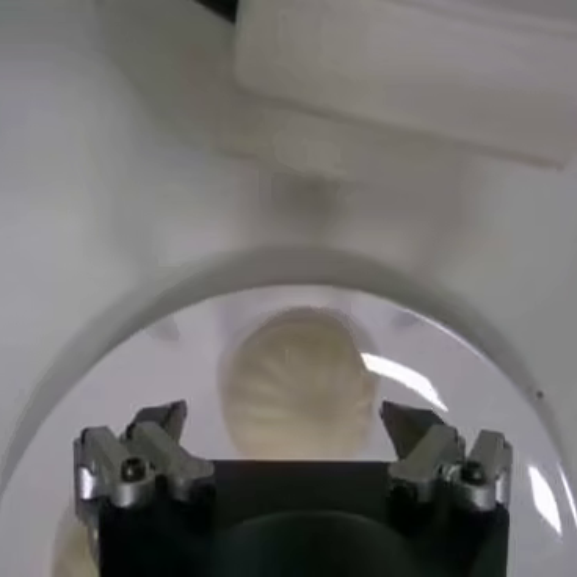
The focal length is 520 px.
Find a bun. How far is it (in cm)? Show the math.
Position in the image: (300, 384)
Endpoints: (218, 382), (377, 382)
Apparent size = 377 − 218 = 159 px
Physical size ≈ 8.8 cm
Depth = focal length × physical size ÷ apparent size = 520 × 8.8 ÷ 159 = 28.8 cm
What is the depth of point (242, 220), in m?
0.30
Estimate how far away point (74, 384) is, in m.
0.25
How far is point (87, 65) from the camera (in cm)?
29.5
